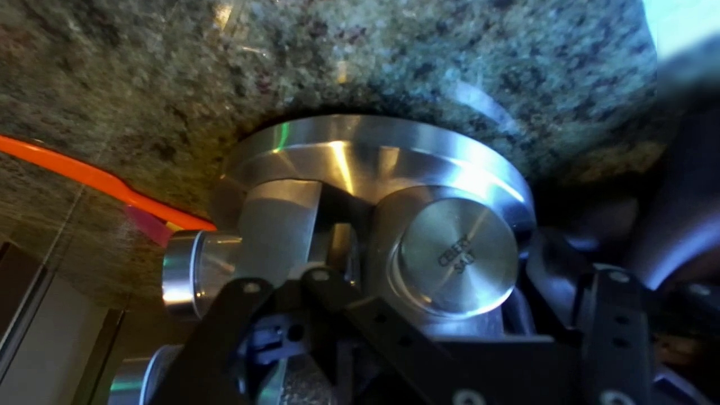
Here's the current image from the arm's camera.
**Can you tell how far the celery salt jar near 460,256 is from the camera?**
15.5 cm

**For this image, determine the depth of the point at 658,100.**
17.6 cm

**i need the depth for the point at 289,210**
19.8 cm

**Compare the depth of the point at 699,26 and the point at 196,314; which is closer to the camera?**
the point at 699,26

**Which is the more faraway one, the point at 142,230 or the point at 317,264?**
the point at 142,230

